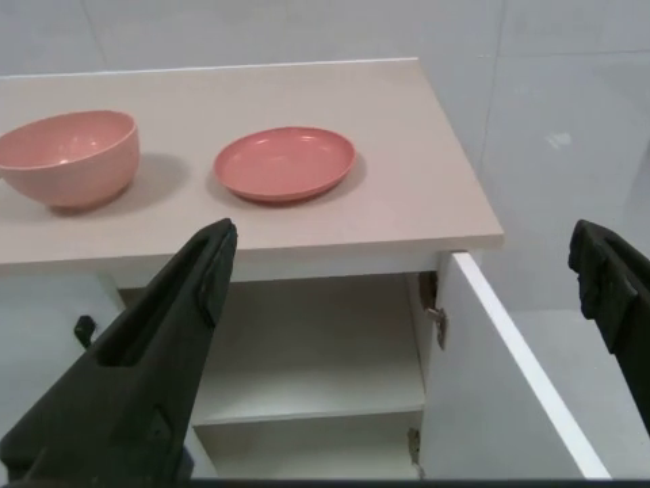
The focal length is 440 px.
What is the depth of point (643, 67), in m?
0.93
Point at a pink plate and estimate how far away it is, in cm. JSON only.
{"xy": [286, 163], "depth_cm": 56.2}
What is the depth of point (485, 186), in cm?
110.8
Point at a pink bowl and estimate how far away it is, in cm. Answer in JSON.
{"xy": [50, 170], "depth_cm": 42.8}
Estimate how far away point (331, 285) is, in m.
0.88
